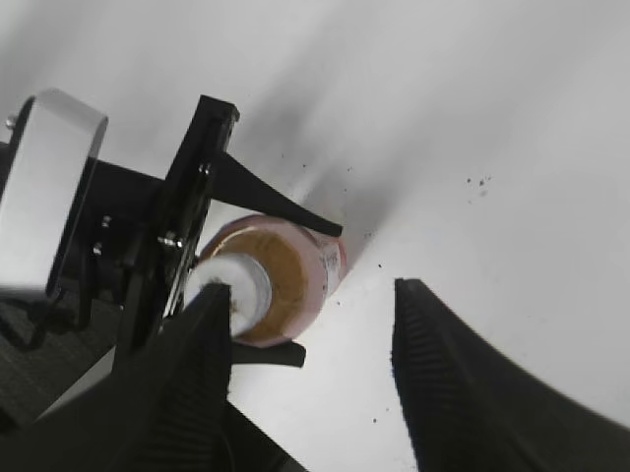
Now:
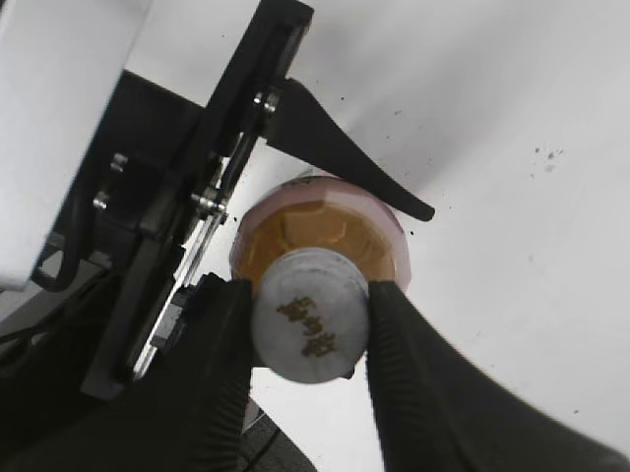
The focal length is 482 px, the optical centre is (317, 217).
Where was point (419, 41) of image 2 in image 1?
[355, 112]
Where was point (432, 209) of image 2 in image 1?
[342, 227]
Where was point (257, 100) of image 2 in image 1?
[200, 170]
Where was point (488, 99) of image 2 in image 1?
[419, 146]
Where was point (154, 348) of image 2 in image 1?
hidden
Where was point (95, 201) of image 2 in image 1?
[94, 249]
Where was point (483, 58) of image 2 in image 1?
[408, 116]
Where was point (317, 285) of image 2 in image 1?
[222, 268]
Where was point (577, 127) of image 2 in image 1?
[497, 156]
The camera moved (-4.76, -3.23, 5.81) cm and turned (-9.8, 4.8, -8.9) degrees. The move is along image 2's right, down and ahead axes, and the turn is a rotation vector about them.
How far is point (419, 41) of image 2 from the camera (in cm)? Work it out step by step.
Same point in image 1: (355, 112)
Lens distortion: small
Corrected for the turn = (355, 112) rotated by (9.8, -4.8, 8.9) degrees = (339, 27)
Parallax in x = 339 - 419 = -80 px
Pixels from centre = 339 - 317 = 22 px
Depth = (focal length * move right - pixels from centre * move ahead) / parallax = (482 * (-4.76) - 22 * 5.81) / (-80) = (-2294.32 - 127.82) / (-80) = -2422.14 / (-80) = 30.3 cm
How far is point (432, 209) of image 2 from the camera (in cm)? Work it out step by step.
Same point in image 1: (342, 227)
Lens distortion: small
Corrected for the turn = (342, 227) rotated by (9.8, -4.8, 8.9) degrees = (306, 145)
Parallax in x = 306 - 432 = -126 px
Pixels from centre = 306 - 317 = -11 px
Depth = (focal length * move right - pixels from centre * move ahead) / parallax = (482 * (-4.76) - (-11) * 5.81) / (-126) = (-2294.32 - (-63.91)) / (-126) = -2230.41 / (-126) = 17.7 cm
